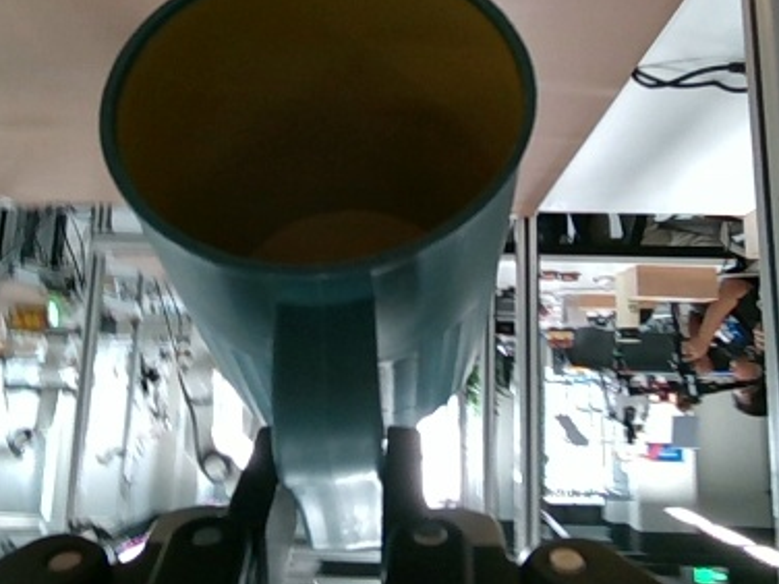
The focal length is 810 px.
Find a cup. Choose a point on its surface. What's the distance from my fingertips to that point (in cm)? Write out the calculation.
Where the fingertips would meet: at (337, 503), depth ≈ 16.4 cm
Cup: at (320, 170), depth ≈ 20.7 cm
Forward = object depth - fingertip depth = 20.7 - 16.4 = 4.3 cm
Right of the fingertips ≈ -0.7 cm
Down from the fingertips ≈ -7.0 cm
Distance = sqrt(forward^2 + right^2 + down^2) = sqrt(4.3^2 + (-0.7)^2 + (-7.0)^2) = 8.2 cm
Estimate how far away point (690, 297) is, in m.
2.462
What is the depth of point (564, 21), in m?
0.827
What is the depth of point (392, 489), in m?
0.134
